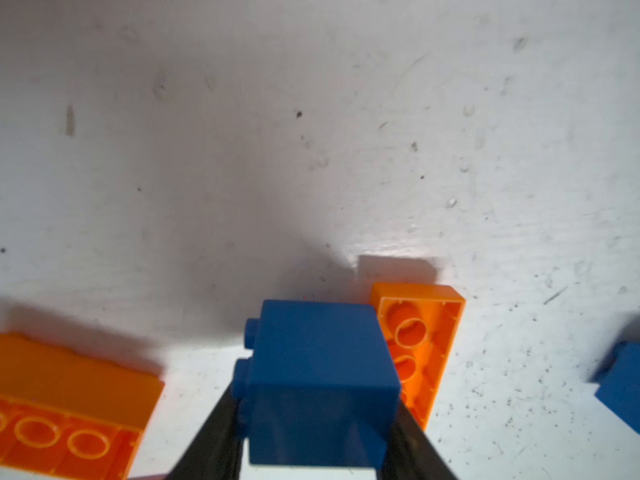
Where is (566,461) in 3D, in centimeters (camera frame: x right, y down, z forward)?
(14.2, 11.9, 16.5)

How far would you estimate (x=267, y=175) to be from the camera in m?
0.09

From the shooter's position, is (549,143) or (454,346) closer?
(549,143)

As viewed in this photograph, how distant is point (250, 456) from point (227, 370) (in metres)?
0.04

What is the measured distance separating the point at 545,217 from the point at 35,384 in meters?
0.19

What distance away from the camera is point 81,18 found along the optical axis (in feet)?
0.22

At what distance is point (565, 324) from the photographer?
0.419ft

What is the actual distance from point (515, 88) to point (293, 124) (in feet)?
0.24

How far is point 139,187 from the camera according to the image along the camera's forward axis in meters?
0.08

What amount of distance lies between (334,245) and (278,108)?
0.05m

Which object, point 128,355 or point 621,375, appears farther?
point 621,375

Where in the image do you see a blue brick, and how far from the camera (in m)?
(319, 365), 0.076 m

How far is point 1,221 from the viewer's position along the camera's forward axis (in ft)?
0.27

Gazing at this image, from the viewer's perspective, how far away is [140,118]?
0.254 feet

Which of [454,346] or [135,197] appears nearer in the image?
[135,197]

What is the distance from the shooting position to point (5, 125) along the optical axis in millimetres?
73

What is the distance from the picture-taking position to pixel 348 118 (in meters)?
0.09

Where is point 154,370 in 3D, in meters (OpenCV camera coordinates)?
(-0.069, 0.050, 0.109)
